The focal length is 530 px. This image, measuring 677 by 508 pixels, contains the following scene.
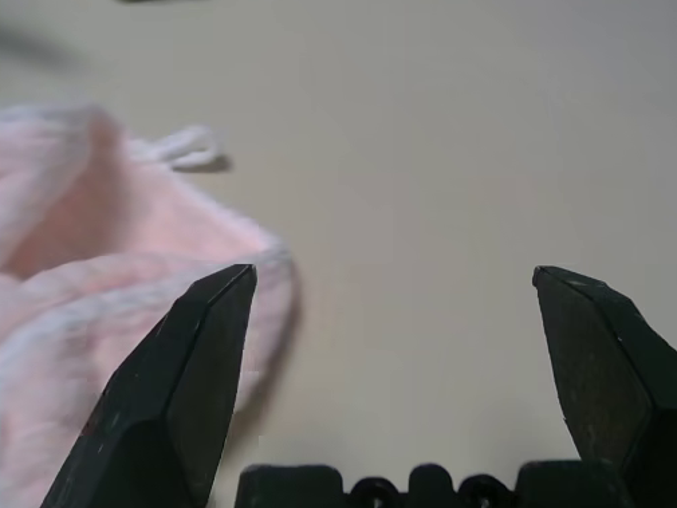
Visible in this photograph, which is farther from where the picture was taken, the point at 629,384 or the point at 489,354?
the point at 489,354

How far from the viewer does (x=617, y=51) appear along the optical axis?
50.0 centimetres

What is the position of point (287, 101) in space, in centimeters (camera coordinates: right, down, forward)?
(-3.2, -9.7, 33.1)

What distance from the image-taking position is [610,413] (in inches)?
3.46

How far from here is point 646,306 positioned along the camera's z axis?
11.14 inches

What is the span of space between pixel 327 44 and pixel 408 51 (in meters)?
0.066

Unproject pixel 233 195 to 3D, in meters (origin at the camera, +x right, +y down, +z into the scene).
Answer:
(-0.053, -0.030, 0.268)

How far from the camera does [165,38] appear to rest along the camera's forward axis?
0.348 m

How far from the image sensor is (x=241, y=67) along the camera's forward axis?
344mm

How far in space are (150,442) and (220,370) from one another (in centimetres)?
2.6

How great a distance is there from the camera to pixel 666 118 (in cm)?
43.2

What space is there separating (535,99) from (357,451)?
317 millimetres

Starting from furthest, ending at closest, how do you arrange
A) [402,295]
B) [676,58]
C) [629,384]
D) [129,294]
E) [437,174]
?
[676,58] → [437,174] → [402,295] → [129,294] → [629,384]

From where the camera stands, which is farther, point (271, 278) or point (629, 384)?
point (271, 278)

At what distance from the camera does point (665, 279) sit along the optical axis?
0.300 meters

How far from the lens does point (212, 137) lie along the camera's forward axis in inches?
11.17

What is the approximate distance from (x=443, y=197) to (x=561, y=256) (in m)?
0.073

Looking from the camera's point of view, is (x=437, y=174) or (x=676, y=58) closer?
(x=437, y=174)

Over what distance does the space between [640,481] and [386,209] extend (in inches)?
8.40

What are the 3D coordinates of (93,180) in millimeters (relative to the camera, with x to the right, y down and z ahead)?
(-104, -31, 222)

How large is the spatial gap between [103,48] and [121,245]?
0.548 feet

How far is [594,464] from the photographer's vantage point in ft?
0.209

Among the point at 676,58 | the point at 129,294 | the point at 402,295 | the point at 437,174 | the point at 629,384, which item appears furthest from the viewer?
the point at 676,58
